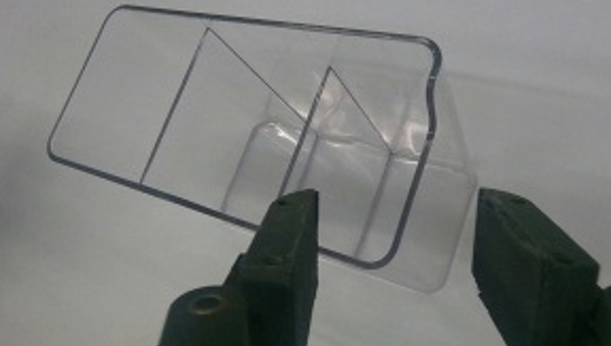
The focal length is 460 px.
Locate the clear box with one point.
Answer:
[257, 105]

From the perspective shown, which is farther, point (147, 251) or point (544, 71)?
point (147, 251)

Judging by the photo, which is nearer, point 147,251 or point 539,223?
point 539,223

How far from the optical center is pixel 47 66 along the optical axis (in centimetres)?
37.1

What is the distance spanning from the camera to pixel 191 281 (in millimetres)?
253

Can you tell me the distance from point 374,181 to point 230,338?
0.546 feet

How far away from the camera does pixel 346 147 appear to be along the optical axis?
0.775 ft

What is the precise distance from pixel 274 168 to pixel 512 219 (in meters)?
0.179

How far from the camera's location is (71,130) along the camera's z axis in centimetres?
17.5

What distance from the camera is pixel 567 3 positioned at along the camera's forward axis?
0.207m

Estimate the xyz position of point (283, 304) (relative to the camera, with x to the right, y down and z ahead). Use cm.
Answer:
(-0.3, 2.1, 7.3)

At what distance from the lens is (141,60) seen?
194 millimetres

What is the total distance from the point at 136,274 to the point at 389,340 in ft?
0.503

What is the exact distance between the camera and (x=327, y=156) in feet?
0.787

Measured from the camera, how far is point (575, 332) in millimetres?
66

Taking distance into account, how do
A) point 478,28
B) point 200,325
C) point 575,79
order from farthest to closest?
point 478,28, point 575,79, point 200,325

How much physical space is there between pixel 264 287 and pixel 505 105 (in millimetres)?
172

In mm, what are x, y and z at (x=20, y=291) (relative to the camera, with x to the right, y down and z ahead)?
(-180, 76, 309)
